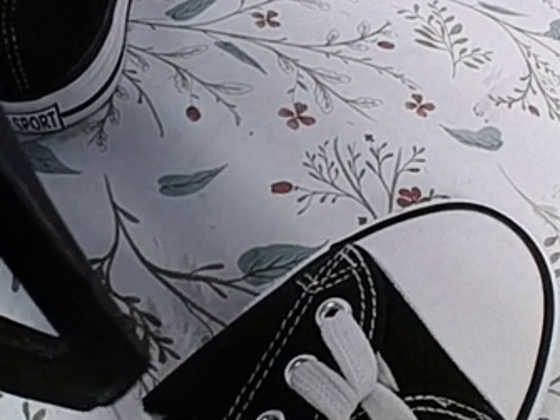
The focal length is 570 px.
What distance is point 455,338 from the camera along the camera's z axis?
0.473 feet

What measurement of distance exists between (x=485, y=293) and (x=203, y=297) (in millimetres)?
90

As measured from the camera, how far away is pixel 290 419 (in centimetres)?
12.7

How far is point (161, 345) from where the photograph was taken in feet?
0.575

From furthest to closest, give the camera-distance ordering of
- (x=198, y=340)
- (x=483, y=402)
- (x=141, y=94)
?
(x=141, y=94)
(x=198, y=340)
(x=483, y=402)

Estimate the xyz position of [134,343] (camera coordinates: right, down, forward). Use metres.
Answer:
(-0.025, 0.024, 0.097)

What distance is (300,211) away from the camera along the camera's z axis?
20.6cm

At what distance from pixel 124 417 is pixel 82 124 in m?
0.129

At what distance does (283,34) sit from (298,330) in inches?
6.23

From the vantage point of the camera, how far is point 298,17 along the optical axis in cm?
26.4

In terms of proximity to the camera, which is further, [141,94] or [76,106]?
[141,94]

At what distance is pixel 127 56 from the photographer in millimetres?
243

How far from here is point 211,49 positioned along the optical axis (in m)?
0.248

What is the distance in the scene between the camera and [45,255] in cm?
8.8

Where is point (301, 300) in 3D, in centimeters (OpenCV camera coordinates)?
(0.6, 2.4, 15.1)

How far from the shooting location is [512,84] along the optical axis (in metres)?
0.253

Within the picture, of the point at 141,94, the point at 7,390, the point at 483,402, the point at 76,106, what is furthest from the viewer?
the point at 141,94

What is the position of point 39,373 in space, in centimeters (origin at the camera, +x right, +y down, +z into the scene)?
(-4.4, 3.1, 9.6)

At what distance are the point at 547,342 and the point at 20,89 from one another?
19.5 cm

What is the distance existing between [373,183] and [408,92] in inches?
2.11

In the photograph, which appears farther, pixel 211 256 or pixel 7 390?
pixel 211 256

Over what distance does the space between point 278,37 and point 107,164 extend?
3.96 inches

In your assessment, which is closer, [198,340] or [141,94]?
[198,340]
